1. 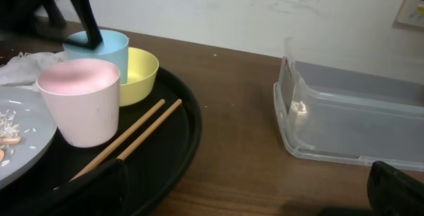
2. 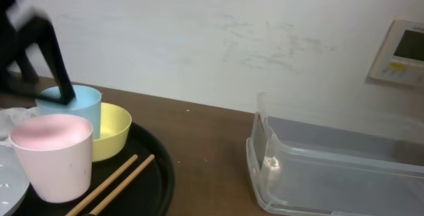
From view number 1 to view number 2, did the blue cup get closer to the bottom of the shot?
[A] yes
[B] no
A
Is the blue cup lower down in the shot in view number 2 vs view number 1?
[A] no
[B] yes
B
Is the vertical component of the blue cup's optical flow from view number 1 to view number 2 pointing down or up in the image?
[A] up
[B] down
B
